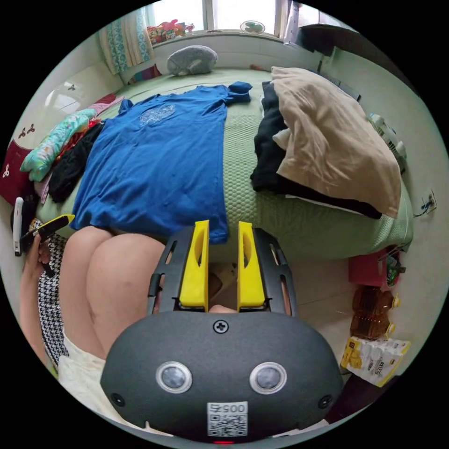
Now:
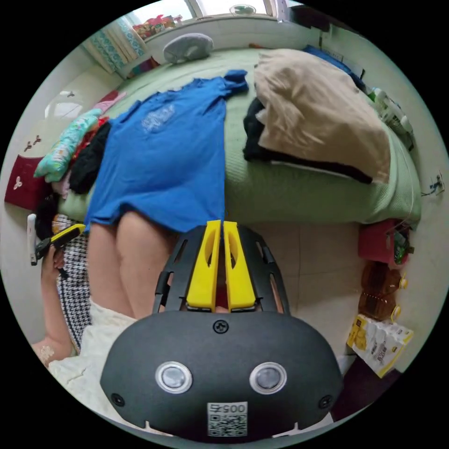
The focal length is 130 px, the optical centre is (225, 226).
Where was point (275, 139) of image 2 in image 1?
[302, 169]
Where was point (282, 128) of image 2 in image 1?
[311, 156]
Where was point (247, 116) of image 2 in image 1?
[260, 135]
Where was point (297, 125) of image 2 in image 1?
[324, 154]
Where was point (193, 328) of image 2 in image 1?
on the gripper
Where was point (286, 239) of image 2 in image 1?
hidden
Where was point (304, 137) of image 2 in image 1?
[329, 169]
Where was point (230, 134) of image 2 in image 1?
[234, 154]
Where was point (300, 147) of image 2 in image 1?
[324, 181]
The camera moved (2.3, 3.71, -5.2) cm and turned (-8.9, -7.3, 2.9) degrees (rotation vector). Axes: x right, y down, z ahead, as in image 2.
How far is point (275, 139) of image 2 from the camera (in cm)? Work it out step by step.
In image 1: (302, 169)
Lens distortion: too large to triangulate
Depth by eye: about 14.6 cm
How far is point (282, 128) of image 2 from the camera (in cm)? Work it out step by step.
In image 1: (311, 156)
Lens distortion: too large to triangulate
Depth by eye: about 13.5 cm
